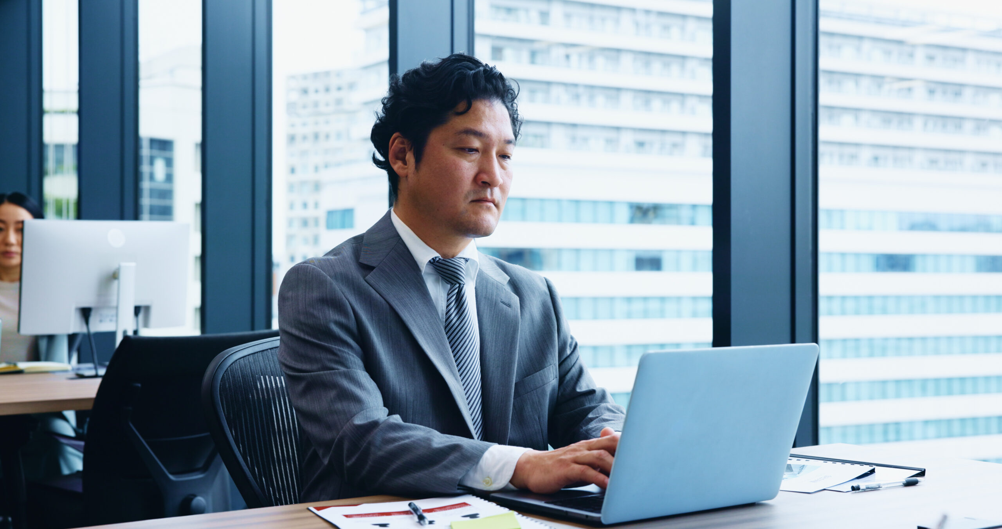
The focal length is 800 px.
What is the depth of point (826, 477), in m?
1.221
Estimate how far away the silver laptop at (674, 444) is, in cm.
97.0
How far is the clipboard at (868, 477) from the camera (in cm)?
121.9
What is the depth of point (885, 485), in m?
1.145
